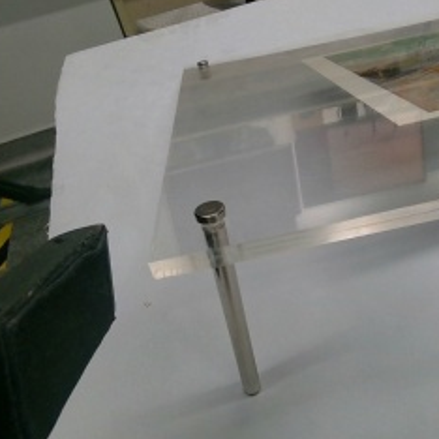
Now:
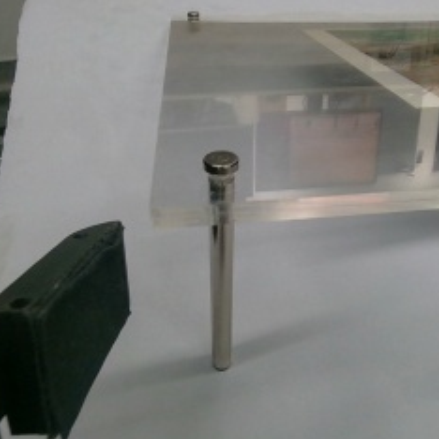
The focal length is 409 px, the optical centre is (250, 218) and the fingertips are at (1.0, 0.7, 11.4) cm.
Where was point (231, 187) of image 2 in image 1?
[223, 231]
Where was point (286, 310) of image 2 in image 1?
[310, 331]
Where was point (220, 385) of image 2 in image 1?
[250, 410]
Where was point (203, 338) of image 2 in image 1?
[232, 367]
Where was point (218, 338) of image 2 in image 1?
[243, 366]
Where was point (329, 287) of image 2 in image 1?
[353, 304]
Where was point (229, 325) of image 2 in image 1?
[251, 353]
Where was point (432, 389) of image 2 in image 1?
out of view
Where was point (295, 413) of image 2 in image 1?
[324, 431]
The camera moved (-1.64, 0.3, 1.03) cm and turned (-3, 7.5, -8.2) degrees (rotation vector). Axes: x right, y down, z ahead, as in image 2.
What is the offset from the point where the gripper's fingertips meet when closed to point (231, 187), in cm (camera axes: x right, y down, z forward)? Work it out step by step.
Match in image 1: (223, 231)
Lens distortion: small
With the camera's turn undone = (223, 231) rotated by (3, -7.5, 8.2) degrees = (169, 202)
Shift in x = 169 - 231 = -62 px
Pixels from centre = 169 - 250 = -81 px
Depth = (focal length * move right - pixels from centre * move ahead) / shift = (409 * (-1.64) - (-81) * 1.03) / (-62) = (-670.76 - (-83.43)) / (-62) = -587.33 / (-62) = 9.5 cm
Right of the camera = (x - centre x) * depth / focal length = (231 - 250) * 9.5 / 409 = -0.4 cm
Down from the camera = (y - centre y) * depth / focal length = (187 - 218) * 9.5 / 409 = -0.7 cm
From the fingertips = (right, down, depth) - fingertips = (-0.4, -0.7, 9.5) - (1.0, 0.7, 11.4) = (-1.4, -1.4, -1.9) cm
Would closing now pinch that exact spot? no
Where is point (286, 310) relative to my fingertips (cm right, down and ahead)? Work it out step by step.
Match in image 1: (310, 331)
Lens distortion: small
With the camera's turn undone = (310, 331) rotated by (3, -7.5, 8.2) degrees = (241, 311)
Shift in x = 241 - 286 = -45 px
Pixels from centre = 241 - 250 = -9 px
Depth = (focal length * move right - pixels from centre * move ahead) / shift = (409 * (-1.64) - (-9) * 1.03) / (-45) = (-670.76 - (-9.27)) / (-45) = -661.49 / (-45) = 14.7 cm
Right of the camera = (x - centre x) * depth / focal length = (286 - 250) * 14.7 / 409 = 1.3 cm
Down from the camera = (y - centre y) * depth / focal length = (310 - 218) * 14.7 / 409 = 3.3 cm
From the fingertips = (right, down, depth) - fingertips = (1.3, 3.3, 14.7) - (1.0, 0.7, 11.4) = (0.3, 2.6, 3.3) cm
Would closing now pinch that exact spot? no
